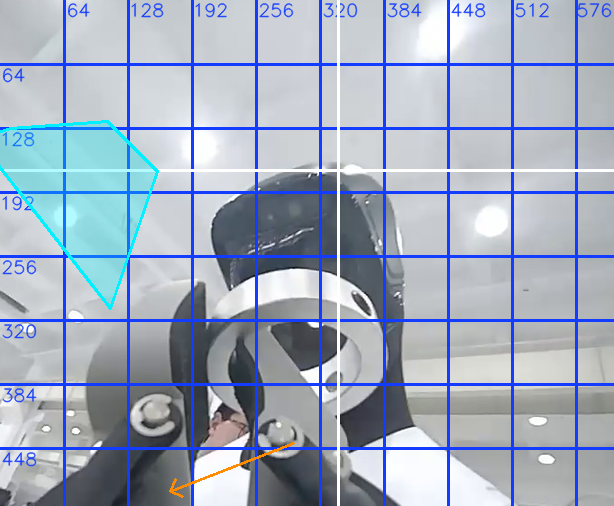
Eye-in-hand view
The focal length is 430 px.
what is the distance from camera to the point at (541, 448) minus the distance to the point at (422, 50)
approximately 2.37 m
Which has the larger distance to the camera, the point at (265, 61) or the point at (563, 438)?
the point at (563, 438)
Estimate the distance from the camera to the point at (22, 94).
approximately 4.82 m
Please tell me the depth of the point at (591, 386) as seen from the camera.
approximately 6.29 m
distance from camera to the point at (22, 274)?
approximately 6.46 m
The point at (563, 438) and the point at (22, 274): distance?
approximately 9.06 m
